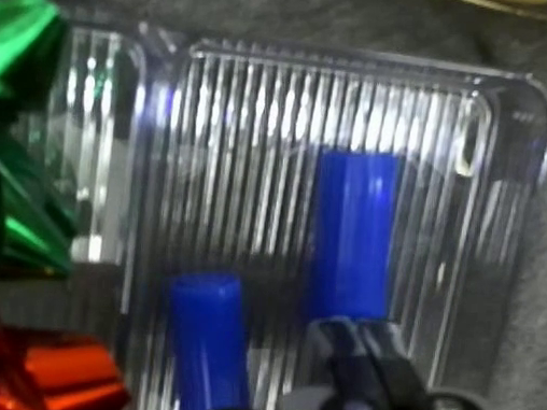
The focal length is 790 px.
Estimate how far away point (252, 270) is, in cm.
18.0
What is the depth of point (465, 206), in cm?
18.1
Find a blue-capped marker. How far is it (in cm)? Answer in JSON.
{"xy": [358, 177], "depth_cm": 15.3}
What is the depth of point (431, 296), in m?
0.186
